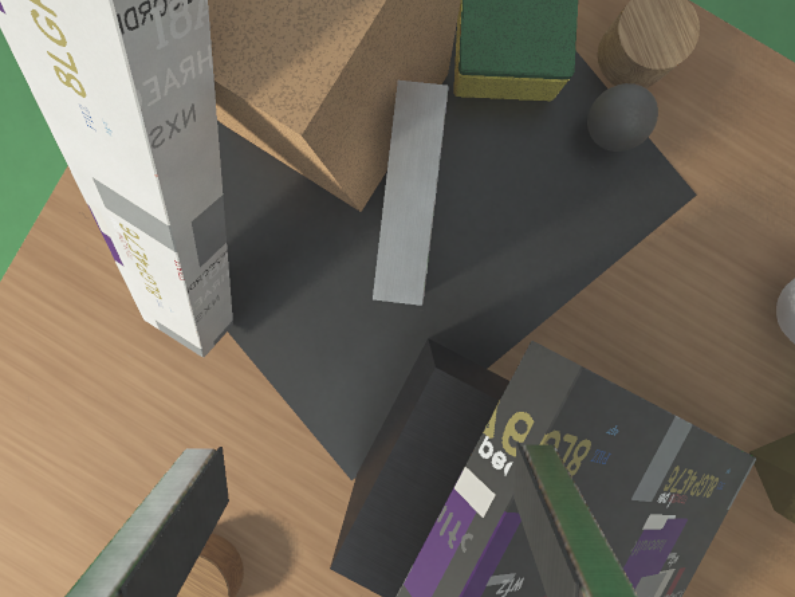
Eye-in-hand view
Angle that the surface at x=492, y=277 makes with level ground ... 0°
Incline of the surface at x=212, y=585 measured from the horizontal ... 0°
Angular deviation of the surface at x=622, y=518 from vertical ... 50°
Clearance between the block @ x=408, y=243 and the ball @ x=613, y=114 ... 0.10 metres
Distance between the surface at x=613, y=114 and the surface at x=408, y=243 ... 0.16 metres
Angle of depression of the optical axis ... 87°
